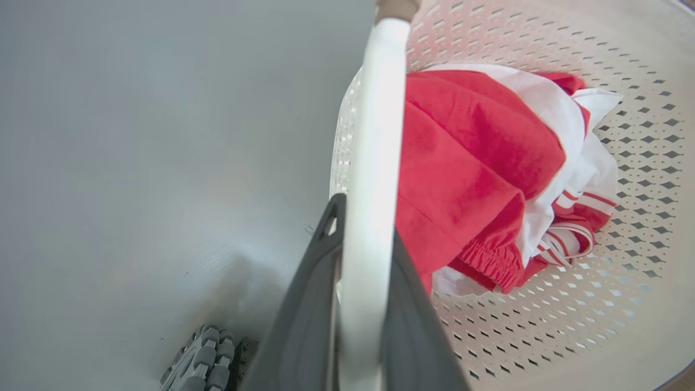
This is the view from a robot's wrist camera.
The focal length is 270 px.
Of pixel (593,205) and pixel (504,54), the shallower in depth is pixel (504,54).
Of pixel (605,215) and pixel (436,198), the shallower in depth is pixel (436,198).
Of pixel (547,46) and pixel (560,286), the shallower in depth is pixel (547,46).
